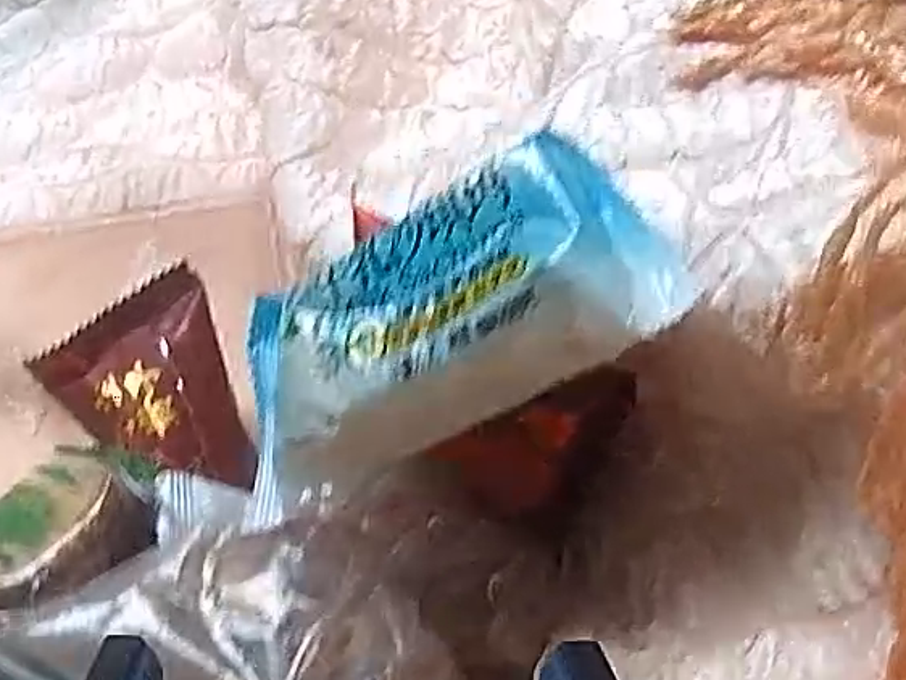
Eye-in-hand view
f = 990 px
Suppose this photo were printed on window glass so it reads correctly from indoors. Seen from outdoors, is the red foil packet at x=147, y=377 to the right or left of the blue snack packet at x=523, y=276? Right.
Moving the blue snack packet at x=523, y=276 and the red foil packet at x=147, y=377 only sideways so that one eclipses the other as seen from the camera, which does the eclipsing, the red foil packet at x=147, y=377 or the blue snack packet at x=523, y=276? The blue snack packet.
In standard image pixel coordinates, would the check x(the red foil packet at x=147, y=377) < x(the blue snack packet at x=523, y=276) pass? Yes.
